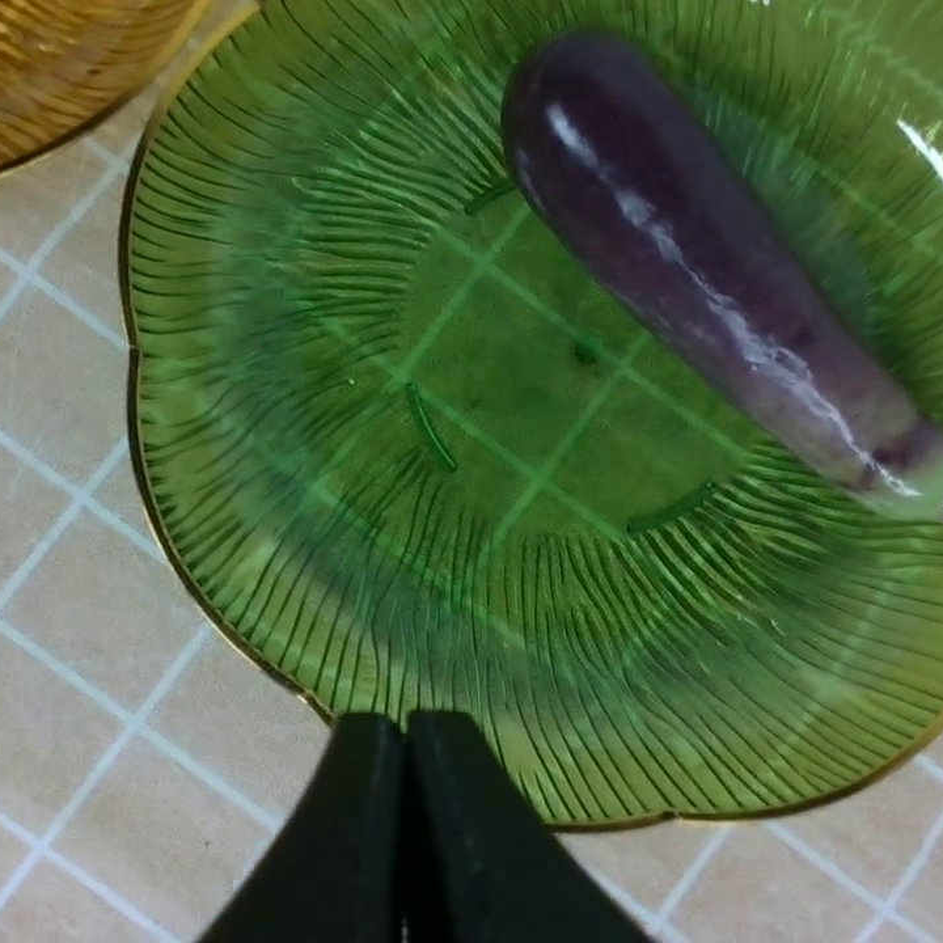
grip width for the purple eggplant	3.6 cm
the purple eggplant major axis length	14.5 cm
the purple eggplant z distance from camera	29.2 cm
